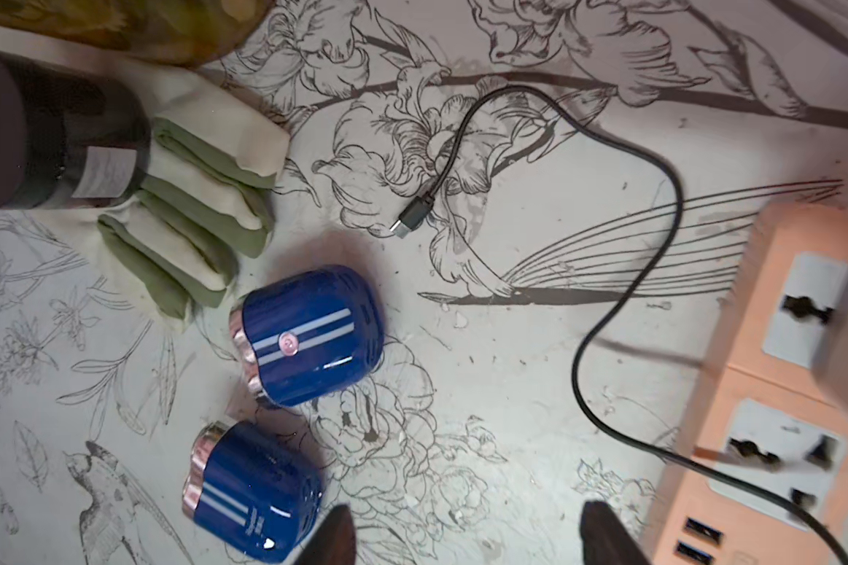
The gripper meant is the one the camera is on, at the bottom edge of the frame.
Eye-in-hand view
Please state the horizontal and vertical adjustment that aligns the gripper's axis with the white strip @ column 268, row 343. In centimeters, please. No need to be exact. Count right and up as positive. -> (-9, -5)
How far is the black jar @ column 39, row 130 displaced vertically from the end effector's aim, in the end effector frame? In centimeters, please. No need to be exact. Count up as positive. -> +4
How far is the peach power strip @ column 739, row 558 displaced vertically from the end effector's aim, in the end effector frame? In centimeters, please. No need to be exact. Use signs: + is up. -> -8
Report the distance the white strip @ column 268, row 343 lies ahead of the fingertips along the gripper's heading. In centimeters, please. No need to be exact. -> 12
